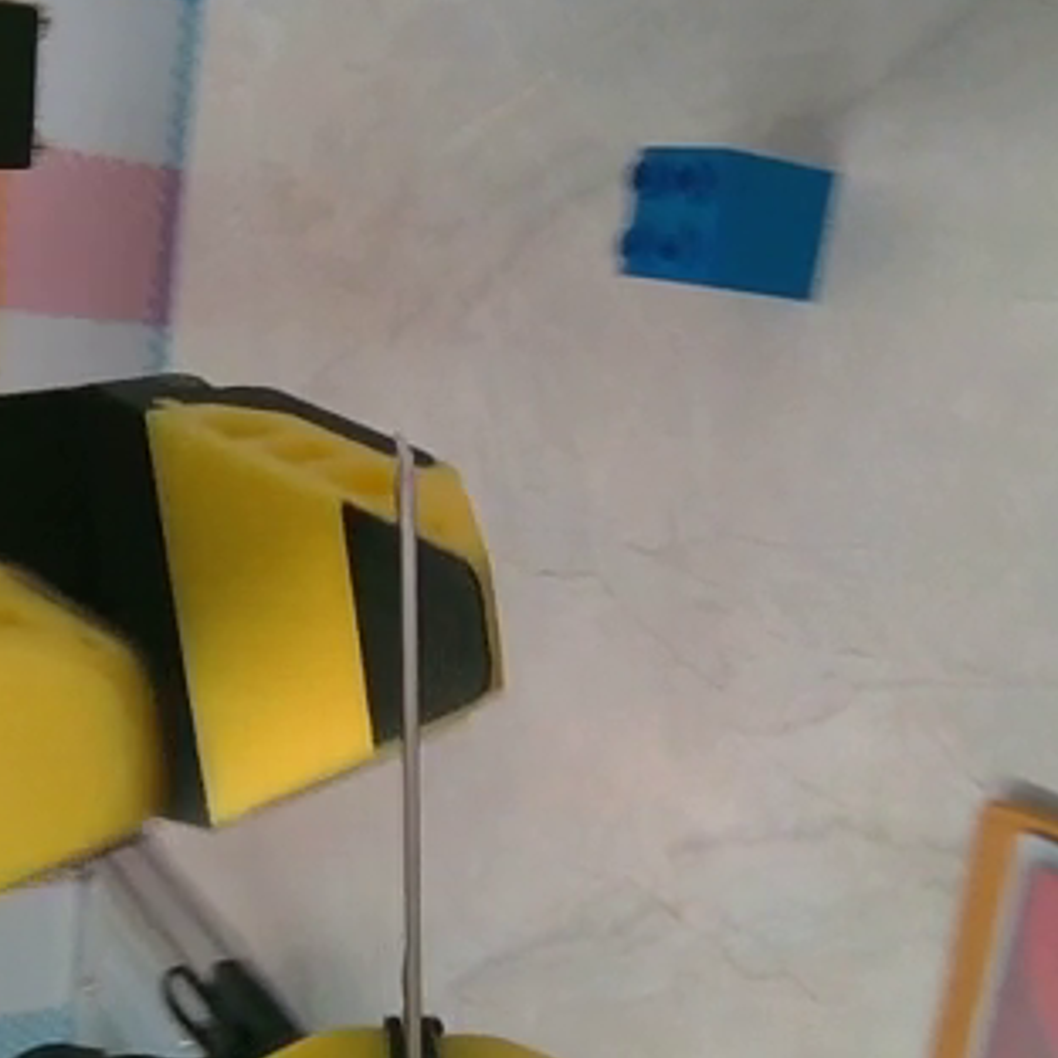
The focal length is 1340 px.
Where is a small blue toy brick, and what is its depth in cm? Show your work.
Location: (727, 215)
Edge pixels: (633, 206), (824, 233)
Size in the image = √((824 − 633)² + (233 − 206)²) = 193 px
Physical size ≈ 4.7 cm
Depth = focal length × physical size ÷ size in the image = 1340 × 4.7 ÷ 193 = 32.6 cm
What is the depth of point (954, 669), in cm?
30.1
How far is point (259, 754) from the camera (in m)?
0.173
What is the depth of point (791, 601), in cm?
34.1
